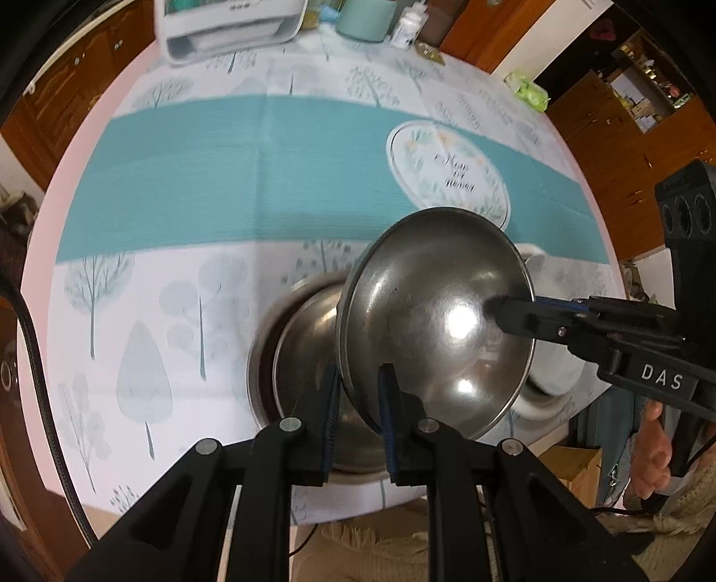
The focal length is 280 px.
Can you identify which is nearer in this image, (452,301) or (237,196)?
(452,301)

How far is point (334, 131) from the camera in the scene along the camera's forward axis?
0.284m

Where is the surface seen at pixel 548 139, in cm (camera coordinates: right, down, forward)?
(51.5, -43.9, 50.5)

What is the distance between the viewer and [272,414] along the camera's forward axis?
0.152 metres

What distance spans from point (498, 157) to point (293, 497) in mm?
540

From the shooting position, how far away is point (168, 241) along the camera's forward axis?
0.664 feet

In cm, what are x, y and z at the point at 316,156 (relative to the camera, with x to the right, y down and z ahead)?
(-4.4, -15.9, 26.7)

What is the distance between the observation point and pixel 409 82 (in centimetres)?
36.7

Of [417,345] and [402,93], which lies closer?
[417,345]

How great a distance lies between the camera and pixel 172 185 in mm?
214

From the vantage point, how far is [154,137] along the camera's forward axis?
0.709 ft

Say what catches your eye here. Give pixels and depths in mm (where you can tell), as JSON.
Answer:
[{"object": "round worktop", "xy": [81, 148]}, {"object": "tree-printed cloth", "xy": [179, 287], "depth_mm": 198}, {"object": "steel bowl", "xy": [430, 323], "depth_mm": 134}]

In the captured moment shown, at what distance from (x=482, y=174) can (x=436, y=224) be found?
309 millimetres

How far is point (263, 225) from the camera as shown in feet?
0.762

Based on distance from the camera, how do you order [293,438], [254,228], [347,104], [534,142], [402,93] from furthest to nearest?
[534,142], [402,93], [347,104], [254,228], [293,438]

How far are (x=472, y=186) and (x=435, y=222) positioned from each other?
0.272 m

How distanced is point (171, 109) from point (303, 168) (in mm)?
220

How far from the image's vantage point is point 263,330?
0.163 m
